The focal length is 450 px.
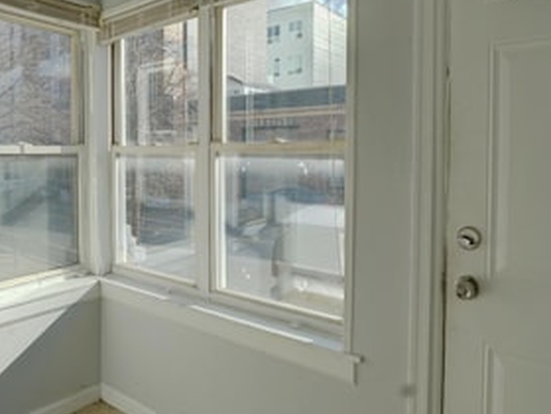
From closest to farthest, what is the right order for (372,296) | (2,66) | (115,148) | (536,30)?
(536,30) < (372,296) < (2,66) < (115,148)

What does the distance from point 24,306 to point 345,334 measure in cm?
151

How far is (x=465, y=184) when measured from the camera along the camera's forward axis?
1.48m

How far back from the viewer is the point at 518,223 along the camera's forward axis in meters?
1.43

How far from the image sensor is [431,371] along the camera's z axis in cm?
158

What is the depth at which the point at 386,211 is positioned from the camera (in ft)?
5.20

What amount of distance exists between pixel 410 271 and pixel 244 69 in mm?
1055

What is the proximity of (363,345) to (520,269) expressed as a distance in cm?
55

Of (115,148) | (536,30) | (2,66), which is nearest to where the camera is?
(536,30)

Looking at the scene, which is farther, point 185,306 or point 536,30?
point 185,306

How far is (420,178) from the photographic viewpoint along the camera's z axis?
1503 millimetres

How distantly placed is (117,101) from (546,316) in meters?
2.11

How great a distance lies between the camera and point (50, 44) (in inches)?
85.0

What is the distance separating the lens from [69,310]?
232cm

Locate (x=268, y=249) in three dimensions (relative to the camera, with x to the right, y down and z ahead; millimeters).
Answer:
(-55, 167, 1994)

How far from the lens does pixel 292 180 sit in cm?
188

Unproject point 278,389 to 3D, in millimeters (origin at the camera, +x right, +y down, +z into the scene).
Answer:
(-17, 706, 1894)

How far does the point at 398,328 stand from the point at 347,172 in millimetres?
536

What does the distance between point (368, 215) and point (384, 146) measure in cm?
24

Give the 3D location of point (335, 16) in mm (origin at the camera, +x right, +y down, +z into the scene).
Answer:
(209, -730, 1685)

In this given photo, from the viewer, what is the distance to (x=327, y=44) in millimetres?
1717

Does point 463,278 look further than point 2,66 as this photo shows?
No
